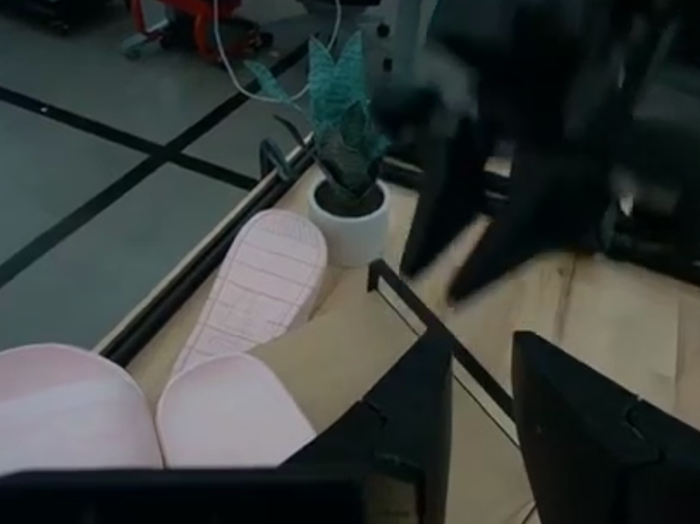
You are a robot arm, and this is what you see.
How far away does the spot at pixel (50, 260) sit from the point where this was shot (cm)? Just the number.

186.3

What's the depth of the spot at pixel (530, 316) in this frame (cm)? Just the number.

63.1

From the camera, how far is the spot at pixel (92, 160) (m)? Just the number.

2.227

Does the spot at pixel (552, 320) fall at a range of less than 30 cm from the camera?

no

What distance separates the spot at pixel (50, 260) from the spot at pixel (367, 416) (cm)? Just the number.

201.4

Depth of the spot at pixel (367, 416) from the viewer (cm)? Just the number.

7.0

